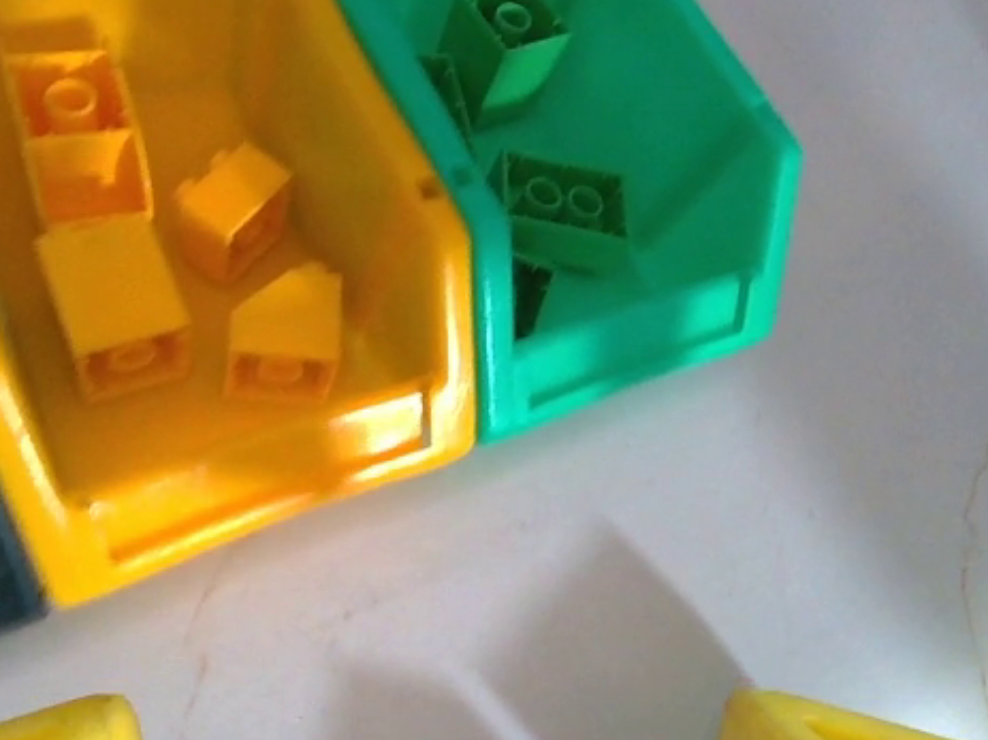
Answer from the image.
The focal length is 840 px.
**If the image were flipped top to bottom before planning, on which side, right or left, would the yellow lego at pixel column 282, row 329 appear? Answer in JSON.**
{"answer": "left"}

**Does the yellow lego at pixel column 282, row 329 lie within pixel columns 0 to width / 2? Answer in JSON.**
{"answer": "yes"}

